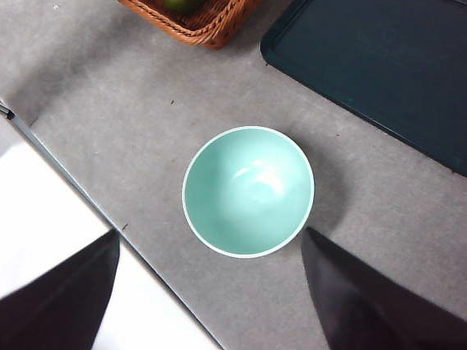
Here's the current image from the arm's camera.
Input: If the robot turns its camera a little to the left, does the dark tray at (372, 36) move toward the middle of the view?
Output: no
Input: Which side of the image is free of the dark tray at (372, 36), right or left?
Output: left
